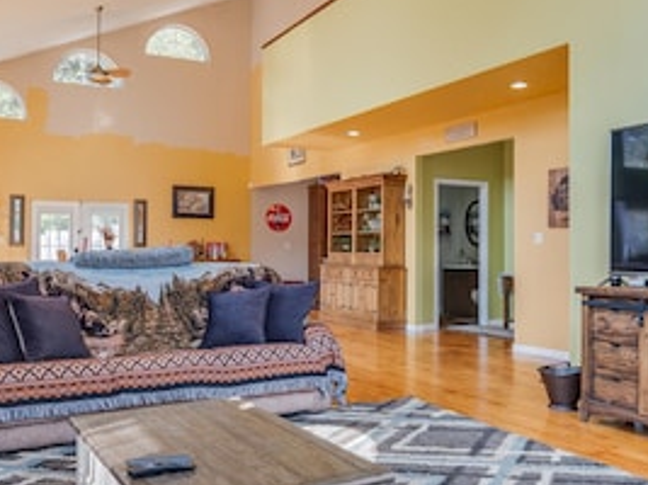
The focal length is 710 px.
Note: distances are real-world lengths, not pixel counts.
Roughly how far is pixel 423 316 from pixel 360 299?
3.04 feet

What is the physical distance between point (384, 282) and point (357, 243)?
812mm

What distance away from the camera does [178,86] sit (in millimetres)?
11247

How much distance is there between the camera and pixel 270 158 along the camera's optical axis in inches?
444

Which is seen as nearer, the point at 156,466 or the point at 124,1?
the point at 156,466

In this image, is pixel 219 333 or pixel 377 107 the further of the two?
pixel 377 107

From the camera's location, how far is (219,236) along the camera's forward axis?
11.5 meters

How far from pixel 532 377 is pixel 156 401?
2921 millimetres

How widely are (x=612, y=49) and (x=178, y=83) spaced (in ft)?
26.9

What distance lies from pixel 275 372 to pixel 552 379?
5.53 ft

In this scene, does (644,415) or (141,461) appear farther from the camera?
(644,415)

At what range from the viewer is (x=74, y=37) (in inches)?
404

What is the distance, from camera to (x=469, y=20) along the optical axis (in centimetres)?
538

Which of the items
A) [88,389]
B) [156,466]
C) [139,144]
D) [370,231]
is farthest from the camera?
[139,144]

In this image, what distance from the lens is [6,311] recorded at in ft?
12.4

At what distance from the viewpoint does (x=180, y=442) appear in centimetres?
214

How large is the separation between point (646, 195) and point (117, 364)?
9.83 feet

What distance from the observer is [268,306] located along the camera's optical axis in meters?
4.32

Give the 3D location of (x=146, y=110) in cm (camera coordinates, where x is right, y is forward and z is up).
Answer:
(-267, 1106, 201)

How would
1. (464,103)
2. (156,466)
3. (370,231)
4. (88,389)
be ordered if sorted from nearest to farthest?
(156,466) → (88,389) → (464,103) → (370,231)

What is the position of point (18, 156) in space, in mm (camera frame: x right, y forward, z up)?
(-4259, 10315, 1206)

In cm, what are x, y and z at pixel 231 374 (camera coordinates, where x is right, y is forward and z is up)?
(-50, 398, -73)

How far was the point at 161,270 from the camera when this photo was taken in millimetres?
4603
